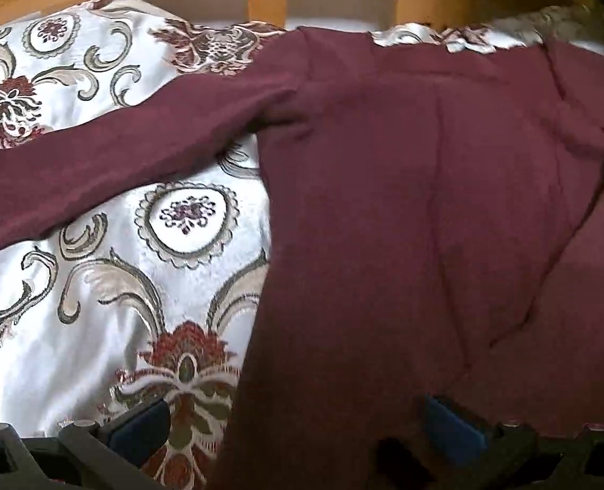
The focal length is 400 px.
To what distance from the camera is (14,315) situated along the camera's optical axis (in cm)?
17.9

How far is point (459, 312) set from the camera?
193 mm

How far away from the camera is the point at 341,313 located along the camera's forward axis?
7.27 inches

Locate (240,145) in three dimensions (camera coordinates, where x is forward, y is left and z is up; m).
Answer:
(0.291, 0.046, 0.076)

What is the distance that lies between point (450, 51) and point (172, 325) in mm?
387

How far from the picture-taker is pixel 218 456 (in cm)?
13.9

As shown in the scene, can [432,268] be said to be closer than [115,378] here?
No

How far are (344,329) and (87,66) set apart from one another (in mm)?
361

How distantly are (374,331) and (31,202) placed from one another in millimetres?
234

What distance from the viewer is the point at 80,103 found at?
12.36 inches

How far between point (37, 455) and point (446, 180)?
10.38 inches

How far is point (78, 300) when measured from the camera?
19.3 centimetres

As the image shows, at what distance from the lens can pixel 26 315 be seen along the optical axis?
0.182 metres

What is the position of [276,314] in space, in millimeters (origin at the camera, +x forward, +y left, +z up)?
(185, 12, -33)

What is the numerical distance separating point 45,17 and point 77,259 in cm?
33.2

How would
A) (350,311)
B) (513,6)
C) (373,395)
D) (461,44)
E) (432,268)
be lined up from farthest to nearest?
(513,6), (461,44), (432,268), (350,311), (373,395)

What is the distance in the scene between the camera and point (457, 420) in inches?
4.24

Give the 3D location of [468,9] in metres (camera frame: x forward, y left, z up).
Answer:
(0.443, -0.224, 0.335)

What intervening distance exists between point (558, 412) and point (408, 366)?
82 mm

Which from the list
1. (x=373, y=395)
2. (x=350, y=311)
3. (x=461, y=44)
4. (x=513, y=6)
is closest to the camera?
(x=373, y=395)

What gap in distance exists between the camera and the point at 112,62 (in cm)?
34.4

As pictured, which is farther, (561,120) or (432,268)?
(561,120)

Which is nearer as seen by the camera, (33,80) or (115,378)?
(115,378)
